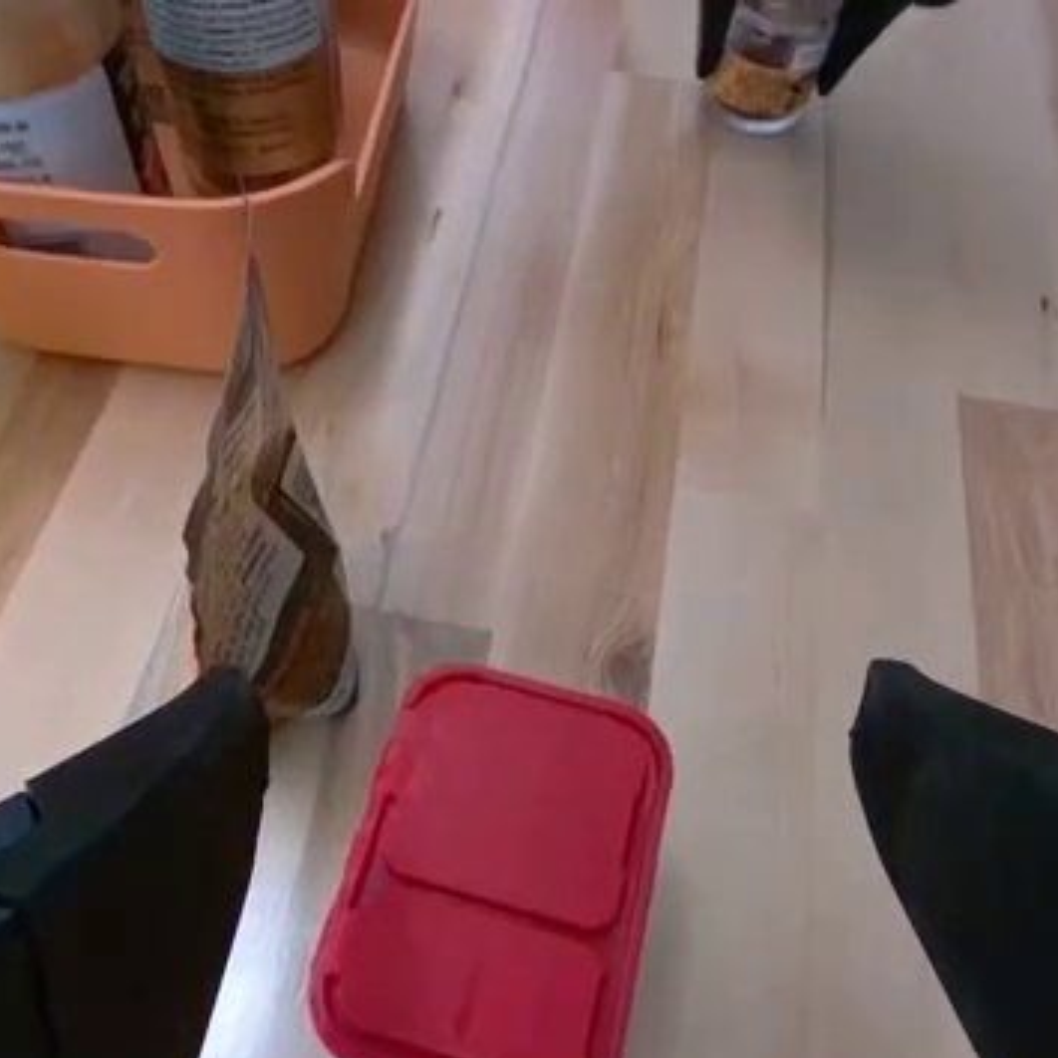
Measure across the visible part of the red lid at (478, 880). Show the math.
Real span ~ 4.7 cm
Edge pixels: (351, 858), (645, 911)
Span in pixels = sqrt((645 - 351)**2 + (911 - 858)**2) = 299 px
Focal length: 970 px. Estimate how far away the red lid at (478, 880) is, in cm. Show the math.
Distance = focal length * real span / span in pixels = 970 * 4.7 / 299 = 15.2 cm
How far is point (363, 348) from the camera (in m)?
0.317
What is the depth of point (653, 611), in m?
0.271
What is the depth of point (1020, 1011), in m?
0.078
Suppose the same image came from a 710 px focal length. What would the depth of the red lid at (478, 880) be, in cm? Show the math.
Distance = focal length * real span / span in pixels = 710 * 4.7 / 299 = 11.2 cm
